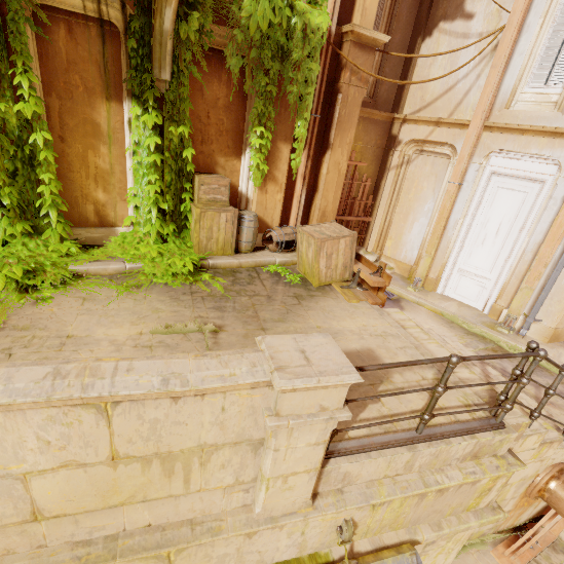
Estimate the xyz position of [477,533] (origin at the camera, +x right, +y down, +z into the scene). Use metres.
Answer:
(3.08, 3.99, 5.23)

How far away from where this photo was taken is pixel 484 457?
147 inches

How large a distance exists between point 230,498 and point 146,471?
838 millimetres

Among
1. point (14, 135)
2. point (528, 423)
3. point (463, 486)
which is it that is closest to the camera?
point (463, 486)

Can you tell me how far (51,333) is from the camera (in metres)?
3.95

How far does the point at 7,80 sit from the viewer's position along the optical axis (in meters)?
4.60

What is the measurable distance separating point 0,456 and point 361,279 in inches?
240

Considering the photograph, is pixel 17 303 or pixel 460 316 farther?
pixel 460 316

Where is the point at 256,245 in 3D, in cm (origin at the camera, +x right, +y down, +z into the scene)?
(-61, -85, 765)

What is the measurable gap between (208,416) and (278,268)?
16.0ft

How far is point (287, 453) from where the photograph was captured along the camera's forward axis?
2475 millimetres

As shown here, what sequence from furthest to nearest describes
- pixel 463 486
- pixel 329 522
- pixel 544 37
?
pixel 544 37 → pixel 463 486 → pixel 329 522

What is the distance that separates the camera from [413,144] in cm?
984

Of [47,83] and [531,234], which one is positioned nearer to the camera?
[47,83]

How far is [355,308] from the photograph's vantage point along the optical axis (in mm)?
5868

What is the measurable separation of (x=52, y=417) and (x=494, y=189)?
32.9 ft

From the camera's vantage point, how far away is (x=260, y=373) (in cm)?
217

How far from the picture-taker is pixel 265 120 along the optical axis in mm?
6471

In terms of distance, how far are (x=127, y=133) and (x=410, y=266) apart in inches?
342

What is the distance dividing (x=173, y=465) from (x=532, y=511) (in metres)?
6.36

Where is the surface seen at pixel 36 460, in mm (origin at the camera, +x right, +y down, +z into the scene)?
(-1513, 1101, 1947)

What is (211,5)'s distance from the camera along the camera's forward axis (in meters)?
5.26

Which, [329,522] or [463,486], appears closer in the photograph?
[329,522]
